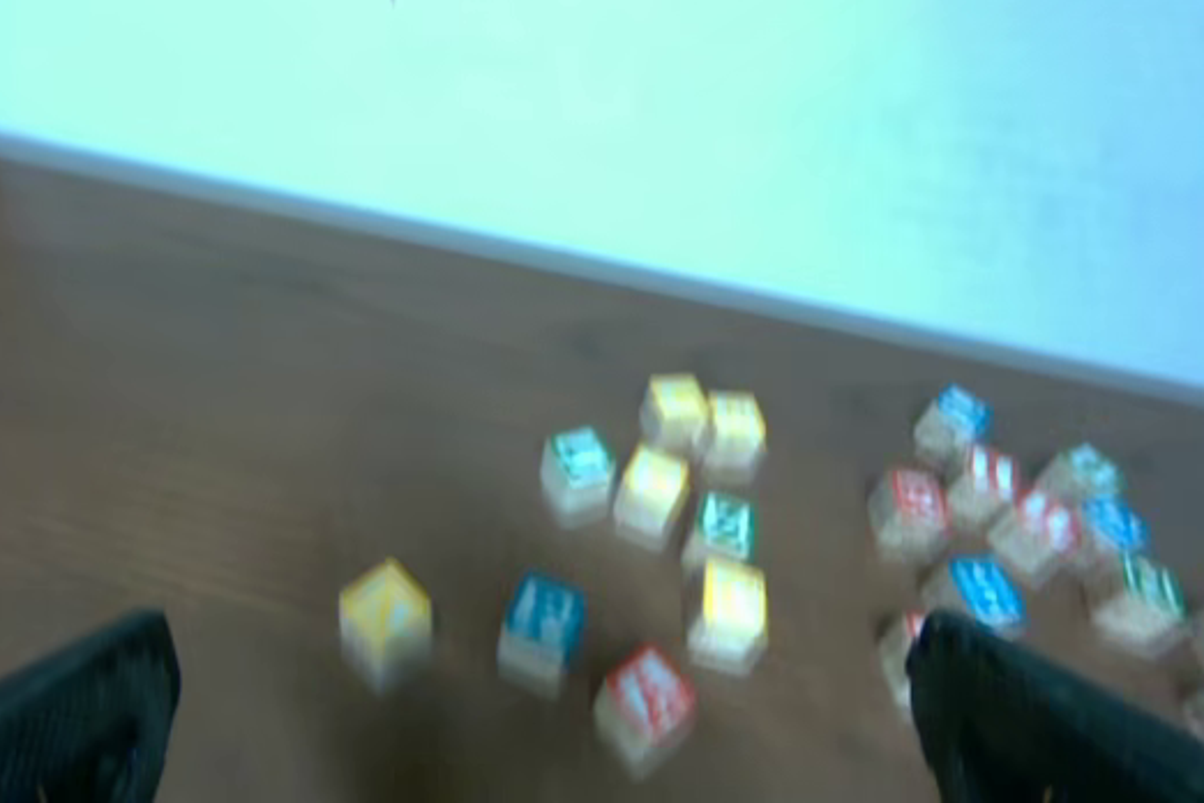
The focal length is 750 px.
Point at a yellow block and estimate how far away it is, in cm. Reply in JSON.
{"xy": [381, 603], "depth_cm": 32.8}
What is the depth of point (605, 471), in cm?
40.4
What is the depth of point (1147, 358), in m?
0.583
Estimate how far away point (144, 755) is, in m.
0.088
